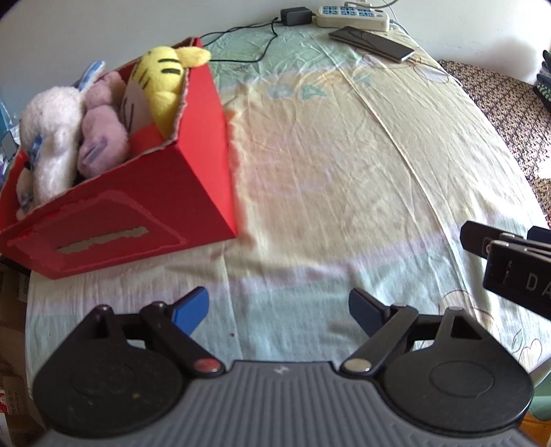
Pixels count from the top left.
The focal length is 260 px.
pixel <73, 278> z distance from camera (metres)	0.24
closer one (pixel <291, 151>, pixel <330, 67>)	pixel <291, 151>
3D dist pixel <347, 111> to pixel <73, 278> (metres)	0.42
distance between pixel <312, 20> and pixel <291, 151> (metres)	0.45
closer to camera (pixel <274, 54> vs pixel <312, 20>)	pixel <274, 54>
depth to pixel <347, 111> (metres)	0.30
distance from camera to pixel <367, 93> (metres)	0.32
